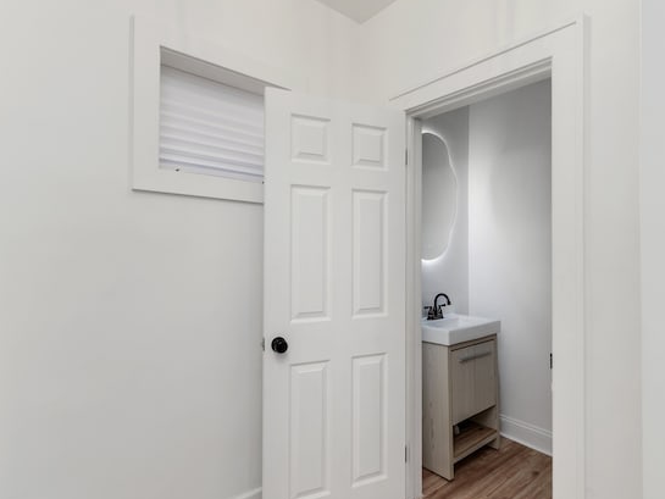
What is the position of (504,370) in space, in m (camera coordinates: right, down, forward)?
(1.27, 0.89, 2.69)

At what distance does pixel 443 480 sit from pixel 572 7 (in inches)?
94.2

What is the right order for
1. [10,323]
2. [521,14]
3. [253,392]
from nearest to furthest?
[10,323], [521,14], [253,392]

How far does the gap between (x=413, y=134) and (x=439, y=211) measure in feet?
3.29

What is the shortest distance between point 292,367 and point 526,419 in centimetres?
188

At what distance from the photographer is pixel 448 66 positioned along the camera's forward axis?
68.1 inches

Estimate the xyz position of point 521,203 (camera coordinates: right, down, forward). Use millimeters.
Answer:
(1353, -331, 2607)

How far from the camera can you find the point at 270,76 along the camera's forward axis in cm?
183

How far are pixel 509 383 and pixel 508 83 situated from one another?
81.8 inches

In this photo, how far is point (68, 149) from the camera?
1.34 metres

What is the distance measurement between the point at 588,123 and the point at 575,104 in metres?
0.09

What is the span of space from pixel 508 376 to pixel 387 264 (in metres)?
1.55

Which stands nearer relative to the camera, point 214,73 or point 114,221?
point 114,221

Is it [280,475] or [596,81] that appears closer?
[596,81]

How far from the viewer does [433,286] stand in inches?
112

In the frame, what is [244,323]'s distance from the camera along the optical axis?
177 centimetres

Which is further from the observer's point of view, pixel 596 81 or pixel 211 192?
pixel 211 192

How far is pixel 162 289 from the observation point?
5.08 feet

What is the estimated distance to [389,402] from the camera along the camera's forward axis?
1826 mm

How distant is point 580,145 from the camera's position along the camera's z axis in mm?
1297

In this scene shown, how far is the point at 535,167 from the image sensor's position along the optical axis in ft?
8.33

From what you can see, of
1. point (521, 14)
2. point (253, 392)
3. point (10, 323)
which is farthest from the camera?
point (253, 392)

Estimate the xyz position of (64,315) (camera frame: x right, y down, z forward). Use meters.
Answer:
(-0.95, 0.23, 1.33)
